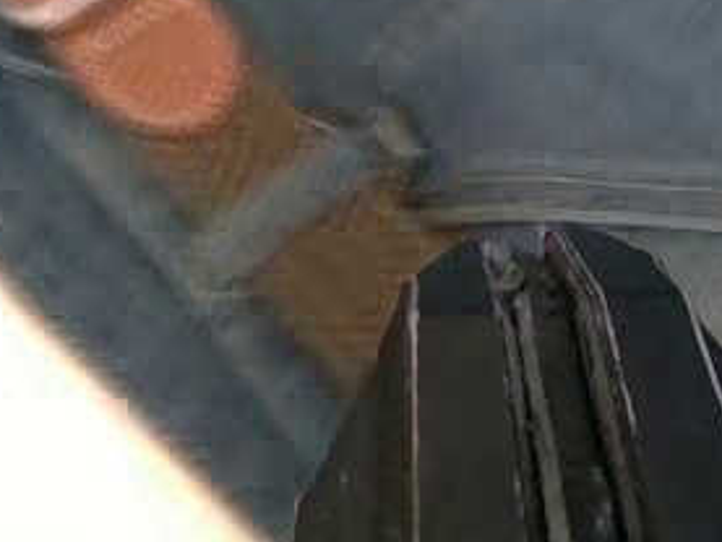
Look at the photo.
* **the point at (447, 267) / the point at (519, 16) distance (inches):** 4.2
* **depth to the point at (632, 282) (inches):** 2.9
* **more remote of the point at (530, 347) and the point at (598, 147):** point at (598, 147)
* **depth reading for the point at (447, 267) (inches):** 3.1
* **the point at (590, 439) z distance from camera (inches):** 2.6
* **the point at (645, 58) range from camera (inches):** 6.7
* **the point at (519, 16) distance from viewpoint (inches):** 6.9
